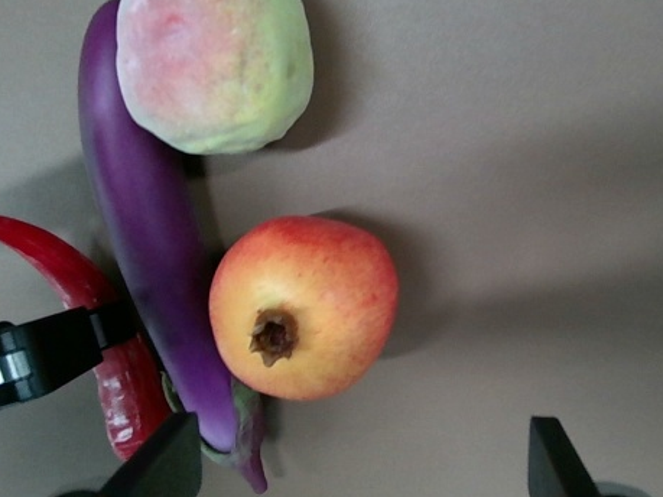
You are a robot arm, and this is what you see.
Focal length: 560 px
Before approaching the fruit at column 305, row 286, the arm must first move 1.0 inches left and 1.2 inches up.
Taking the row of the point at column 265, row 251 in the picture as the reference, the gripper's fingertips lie below it.
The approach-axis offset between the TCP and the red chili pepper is 4.4 inches.
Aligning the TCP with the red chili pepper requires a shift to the left.
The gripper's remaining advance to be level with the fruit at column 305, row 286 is 1.9 inches.
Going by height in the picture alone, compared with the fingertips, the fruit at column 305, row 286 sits higher.
